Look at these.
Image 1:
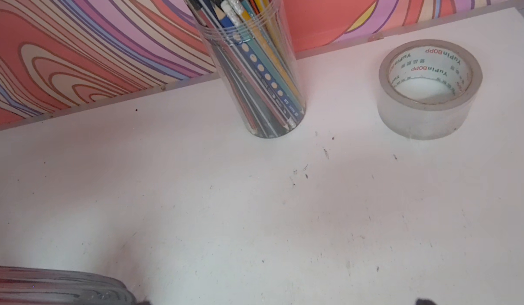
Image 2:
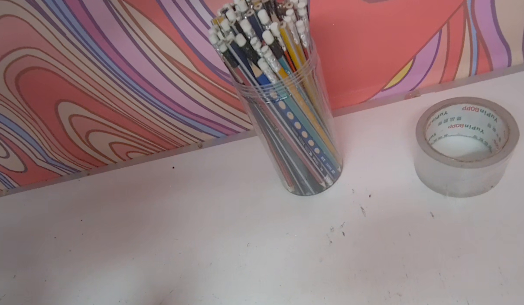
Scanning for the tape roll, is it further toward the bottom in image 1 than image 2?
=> No
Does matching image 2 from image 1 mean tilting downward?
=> No
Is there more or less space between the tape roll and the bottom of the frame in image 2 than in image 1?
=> Less
